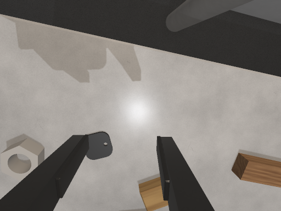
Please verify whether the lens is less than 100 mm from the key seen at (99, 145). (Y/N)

N

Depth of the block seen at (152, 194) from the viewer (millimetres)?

204

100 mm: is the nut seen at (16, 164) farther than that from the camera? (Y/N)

Y

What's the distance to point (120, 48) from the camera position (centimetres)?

17.9

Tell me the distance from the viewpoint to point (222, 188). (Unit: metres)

0.231

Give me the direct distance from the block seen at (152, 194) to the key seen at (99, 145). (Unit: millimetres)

77

